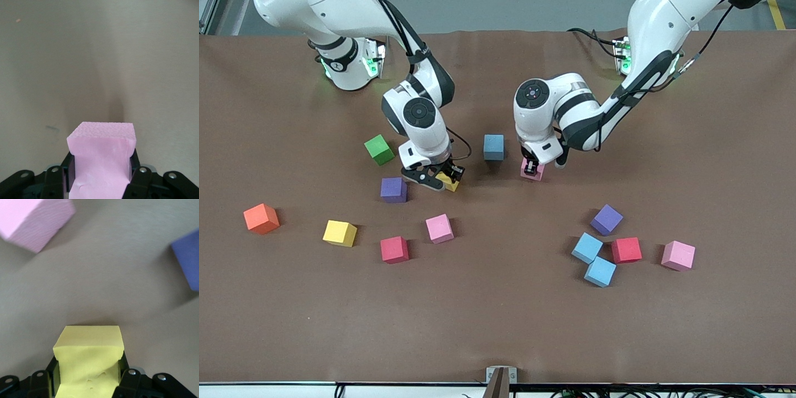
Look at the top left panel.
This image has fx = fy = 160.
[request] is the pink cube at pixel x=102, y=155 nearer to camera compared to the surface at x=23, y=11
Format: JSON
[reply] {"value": true}
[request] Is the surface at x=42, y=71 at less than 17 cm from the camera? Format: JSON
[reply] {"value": false}
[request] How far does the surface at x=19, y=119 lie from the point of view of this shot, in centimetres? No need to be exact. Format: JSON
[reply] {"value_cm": 24}
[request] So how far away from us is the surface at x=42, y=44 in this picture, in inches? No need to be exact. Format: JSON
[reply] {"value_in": 9}
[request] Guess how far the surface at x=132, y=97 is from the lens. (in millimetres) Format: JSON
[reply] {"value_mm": 213}
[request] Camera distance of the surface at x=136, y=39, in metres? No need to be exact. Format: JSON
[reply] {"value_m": 0.21}
